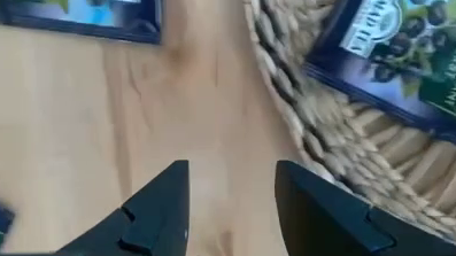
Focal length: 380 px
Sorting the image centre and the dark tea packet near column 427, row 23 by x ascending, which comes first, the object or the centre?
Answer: the centre
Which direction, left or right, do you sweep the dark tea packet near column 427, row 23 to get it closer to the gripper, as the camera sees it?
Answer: left
